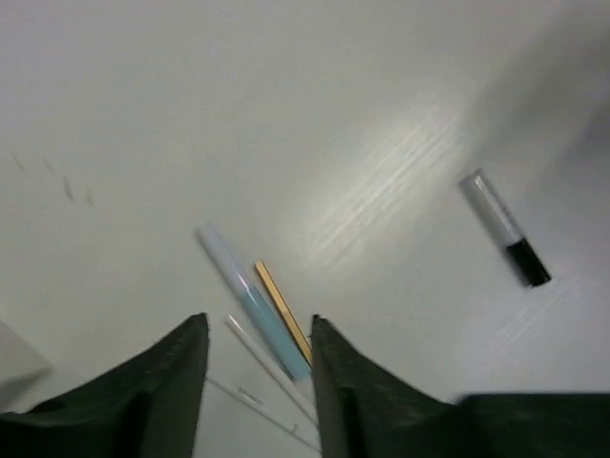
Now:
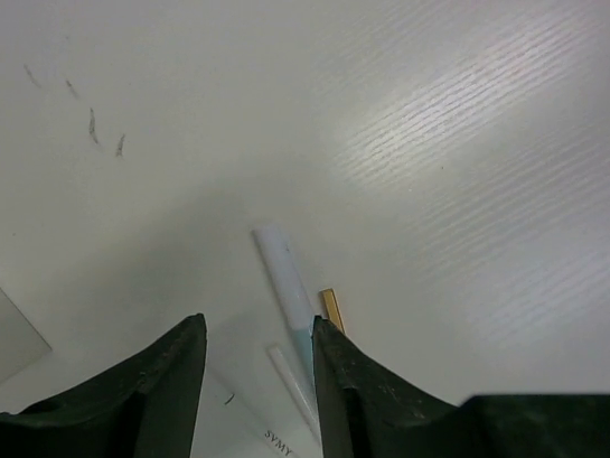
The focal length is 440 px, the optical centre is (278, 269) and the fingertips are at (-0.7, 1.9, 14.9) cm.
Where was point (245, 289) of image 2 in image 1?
[197, 275]
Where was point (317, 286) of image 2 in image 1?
[250, 260]
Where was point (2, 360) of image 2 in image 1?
[11, 364]
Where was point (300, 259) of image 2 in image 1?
[233, 244]
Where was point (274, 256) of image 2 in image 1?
[215, 246]
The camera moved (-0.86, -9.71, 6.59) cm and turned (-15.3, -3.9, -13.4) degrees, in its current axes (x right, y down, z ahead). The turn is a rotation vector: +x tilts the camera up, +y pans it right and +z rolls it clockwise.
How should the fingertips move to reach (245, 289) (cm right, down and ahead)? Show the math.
Same point in image 1: (197, 275)
Lens distortion: small
Corrected for the turn = (197, 275) rotated by (15.3, 3.9, 13.4) degrees = (240, 140)
Disparity in y = 140 - 289 = -149 px
Pixels from centre = 140 - 269 = -129 px
Depth = (focal length · move down - pixels from centre · move ahead) / disparity = (440 · (-9.71) - (-129) · 6.59) / (-149) = (-4272.4 - (-850.11)) / (-149) = -3422.29 / (-149) = 23.0 cm
Right of the camera = (x - centre x) · depth / focal length = (245 - 278) · 23.0 / 440 = -1.7 cm
Down from the camera = (y - centre y) · depth / focal length = (289 - 269) · 23.0 / 440 = 1.0 cm
Offset = (right, down, depth) - fingertips = (-1.7, 1.0, 23.0) - (-0.7, 1.9, 14.9) = (-1.0, -0.9, 8.1) cm
Would closing now pinch that exact spot? no
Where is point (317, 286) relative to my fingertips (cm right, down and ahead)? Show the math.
Same point in image 1: (250, 260)
Lens distortion: small
Corrected for the turn = (250, 260) rotated by (15.3, 3.9, 13.4) degrees = (296, 137)
Disparity in y = 137 - 286 = -149 px
Pixels from centre = 137 - 269 = -132 px
Depth = (focal length · move down - pixels from centre · move ahead) / disparity = (440 · (-9.71) - (-132) · 6.59) / (-149) = (-4272.4 - (-869.88)) / (-149) = -3402.52 / (-149) = 22.8 cm
Right of the camera = (x - centre x) · depth / focal length = (317 - 278) · 22.8 / 440 = 2.0 cm
Down from the camera = (y - centre y) · depth / focal length = (286 - 269) · 22.8 / 440 = 0.9 cm
Offset = (right, down, depth) - fingertips = (2.0, 0.9, 22.8) - (-0.7, 1.9, 14.9) = (2.7, -1.0, 7.9) cm
Would closing now pinch that exact spot? no
